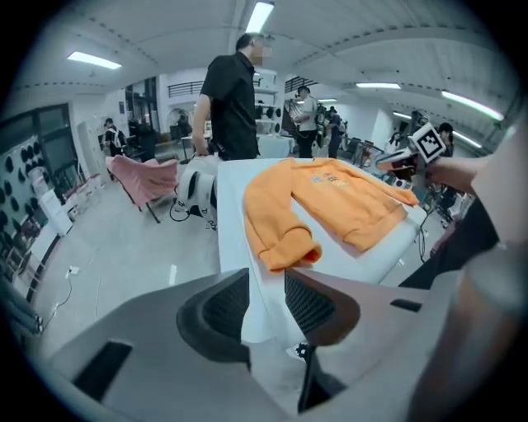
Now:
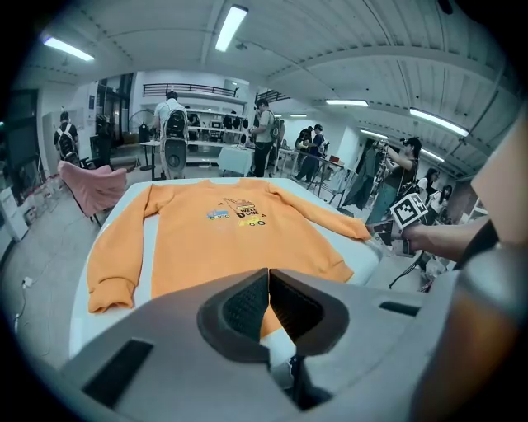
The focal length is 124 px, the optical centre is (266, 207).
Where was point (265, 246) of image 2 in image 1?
[360, 199]
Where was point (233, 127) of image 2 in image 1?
[264, 117]
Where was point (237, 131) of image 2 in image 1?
[269, 120]
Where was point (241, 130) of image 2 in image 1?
[274, 119]
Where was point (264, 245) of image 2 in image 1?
[359, 199]
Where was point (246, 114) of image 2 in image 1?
[277, 103]
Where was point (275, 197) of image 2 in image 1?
[347, 172]
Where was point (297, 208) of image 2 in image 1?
[365, 180]
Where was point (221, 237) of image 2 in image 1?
[332, 193]
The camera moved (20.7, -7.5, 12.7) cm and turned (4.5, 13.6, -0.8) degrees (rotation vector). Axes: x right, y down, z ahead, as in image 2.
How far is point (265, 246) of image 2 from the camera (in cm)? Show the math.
Same point in image 1: (360, 199)
Lens distortion: too large to triangulate
Depth by eye ~ 26.0 cm
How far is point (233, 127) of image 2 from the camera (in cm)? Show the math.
Same point in image 1: (264, 117)
Lens distortion: too large to triangulate
Depth by eye ~ 283.8 cm
